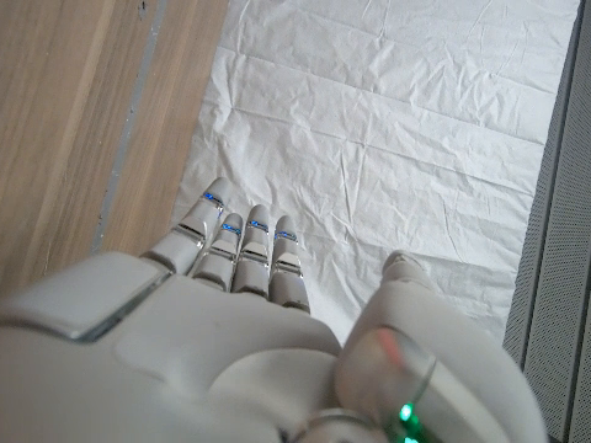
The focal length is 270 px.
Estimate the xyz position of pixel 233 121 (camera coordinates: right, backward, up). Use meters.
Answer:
(-0.128, -0.562, 0.189)

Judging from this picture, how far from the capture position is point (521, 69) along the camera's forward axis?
27.36 inches

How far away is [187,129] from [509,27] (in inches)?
31.61

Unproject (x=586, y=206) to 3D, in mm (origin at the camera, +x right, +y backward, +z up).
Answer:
(1285, -1217, 61)

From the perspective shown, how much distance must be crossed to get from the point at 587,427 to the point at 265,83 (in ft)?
5.231

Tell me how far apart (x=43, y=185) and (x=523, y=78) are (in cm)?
95.3

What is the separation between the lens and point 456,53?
2.175 ft

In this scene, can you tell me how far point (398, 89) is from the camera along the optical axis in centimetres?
63.4

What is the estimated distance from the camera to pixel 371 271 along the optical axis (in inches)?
24.07

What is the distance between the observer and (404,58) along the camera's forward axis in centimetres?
63.8

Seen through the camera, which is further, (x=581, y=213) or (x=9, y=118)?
(x=581, y=213)

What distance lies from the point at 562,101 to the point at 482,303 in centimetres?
140.1

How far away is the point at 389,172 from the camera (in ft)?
2.047

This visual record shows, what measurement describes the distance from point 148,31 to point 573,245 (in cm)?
170.1

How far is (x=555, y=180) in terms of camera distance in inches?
53.67

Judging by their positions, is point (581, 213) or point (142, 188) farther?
point (581, 213)

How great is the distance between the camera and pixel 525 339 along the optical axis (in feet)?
4.303

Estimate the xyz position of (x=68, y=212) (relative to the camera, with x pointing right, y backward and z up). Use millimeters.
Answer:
(-185, -221, 7)

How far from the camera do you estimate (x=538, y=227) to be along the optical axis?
138.4 centimetres

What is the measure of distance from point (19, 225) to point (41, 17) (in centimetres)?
11.6

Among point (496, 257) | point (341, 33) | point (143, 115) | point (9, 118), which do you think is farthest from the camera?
point (496, 257)

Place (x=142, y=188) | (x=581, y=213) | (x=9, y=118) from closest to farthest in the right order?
(x=9, y=118), (x=142, y=188), (x=581, y=213)

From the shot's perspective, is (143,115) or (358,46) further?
(358,46)
